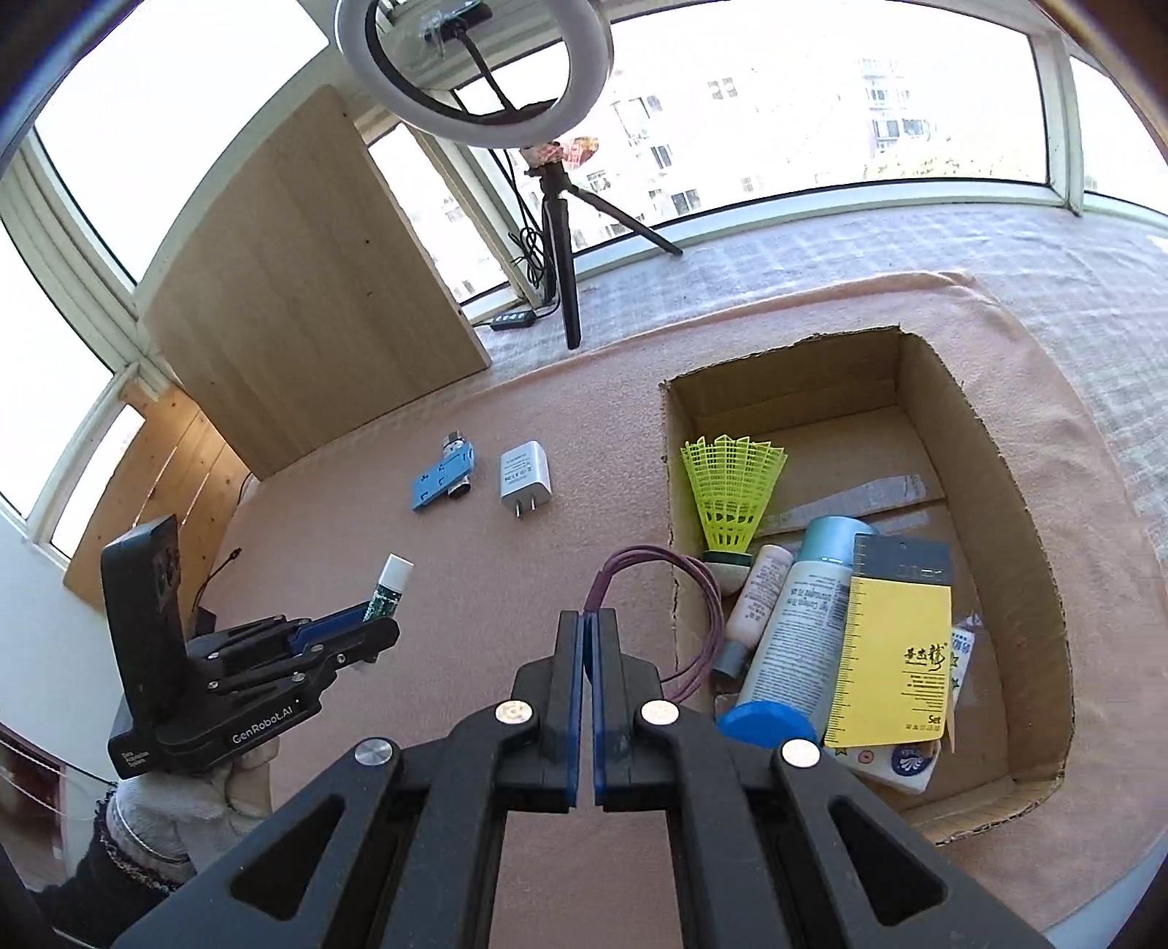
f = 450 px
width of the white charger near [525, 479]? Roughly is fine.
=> About 4 cm.
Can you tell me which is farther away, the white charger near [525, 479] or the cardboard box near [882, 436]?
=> The white charger.
